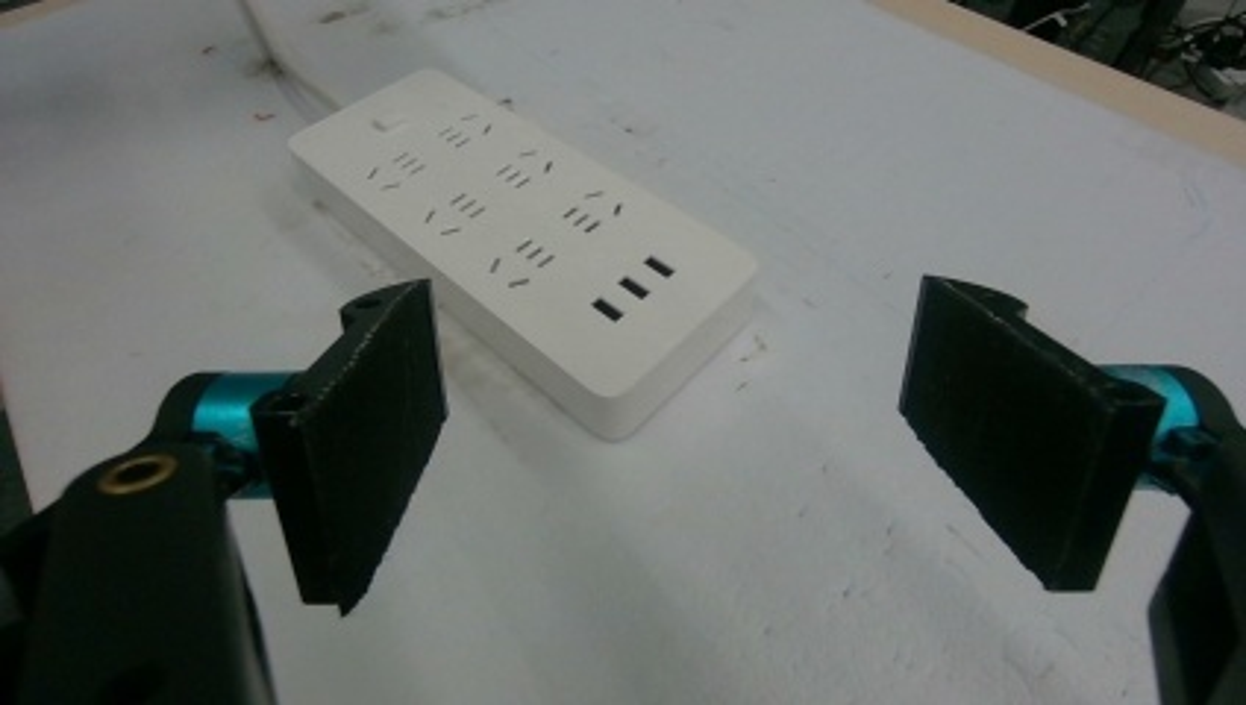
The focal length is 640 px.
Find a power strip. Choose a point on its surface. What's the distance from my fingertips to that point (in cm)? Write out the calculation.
Where the fingertips would meet: pixel (672, 389), depth ≈ 11.2 cm
Power strip: pixel (583, 274), depth ≈ 24.1 cm
Ahead = object depth − fingertip depth = 24.1 − 11.2 = 12.9 cm
Right of the fingertips ≈ -2.3 cm
Down from the fingertips ≈ -3.6 cm
Straight-line distance = √(ahead² + right² + down²) = √(12.9² + (-2.3)² + (-3.6)²) = 13.6 cm
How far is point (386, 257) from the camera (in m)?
0.28
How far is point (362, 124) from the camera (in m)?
0.30
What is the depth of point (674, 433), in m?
0.23
